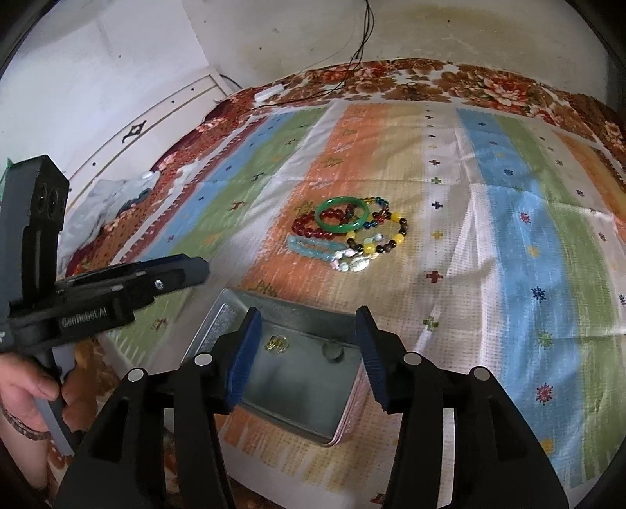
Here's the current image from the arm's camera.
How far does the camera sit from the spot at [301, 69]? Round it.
35 inches
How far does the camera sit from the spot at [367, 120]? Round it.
21 inches
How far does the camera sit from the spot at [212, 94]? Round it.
40 inches
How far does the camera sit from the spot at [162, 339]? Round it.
11 inches
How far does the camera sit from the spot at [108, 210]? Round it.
23 inches
